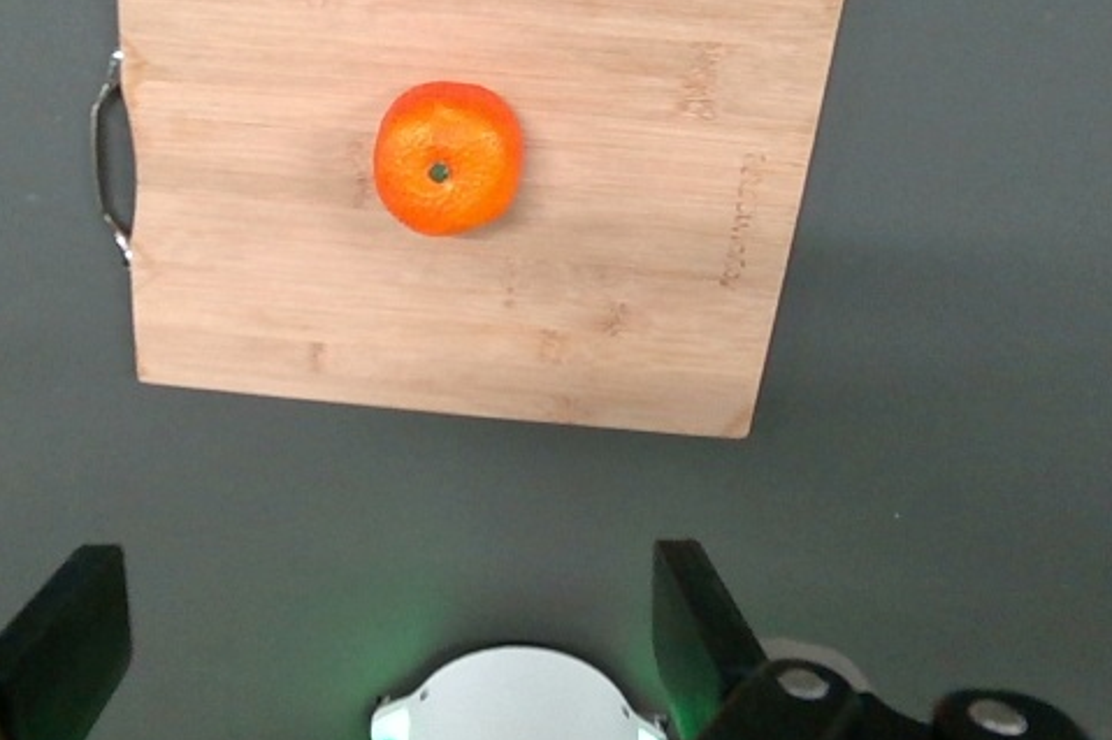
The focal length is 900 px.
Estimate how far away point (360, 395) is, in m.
0.481
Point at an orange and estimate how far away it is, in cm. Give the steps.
Pixel: (446, 158)
Opposite edges: (449, 82), (449, 233)
Span in pixels = 233 - 82 = 151 px
Actual span ≈ 6.6 cm
Depth = focal length · actual span / span in pixels = 900 · 6.6 / 151 = 39.3 cm
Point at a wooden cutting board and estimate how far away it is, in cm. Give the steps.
Pixel: (662, 77)
Opposite edges: (136, 147), (798, 205)
Span in pixels = √((798 - 136)² + (205 - 147)²) = 665 px
Actual span ≈ 32.3 cm
Depth = focal length · actual span / span in pixels = 900 · 32.3 / 665 = 43.7 cm
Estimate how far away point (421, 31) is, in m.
0.415
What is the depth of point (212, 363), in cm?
47.9
